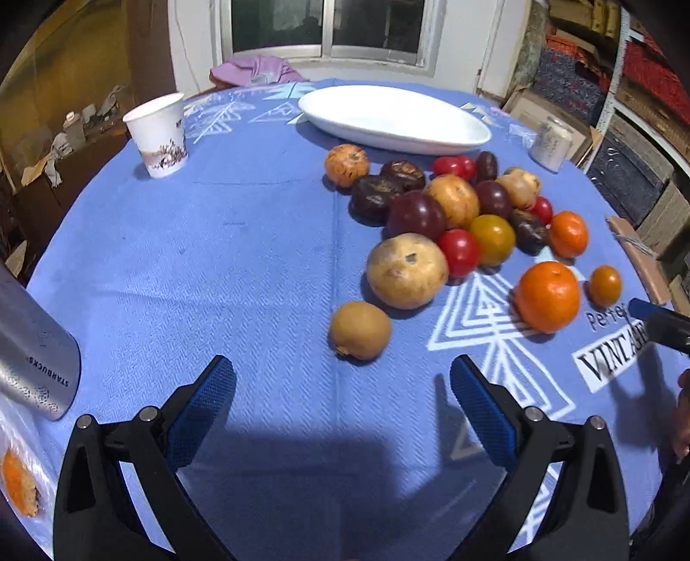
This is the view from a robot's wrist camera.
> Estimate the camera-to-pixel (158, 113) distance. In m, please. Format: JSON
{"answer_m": 0.173}
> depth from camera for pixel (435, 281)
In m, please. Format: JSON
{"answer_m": 0.133}
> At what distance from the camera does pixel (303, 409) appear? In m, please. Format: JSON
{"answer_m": 0.112}
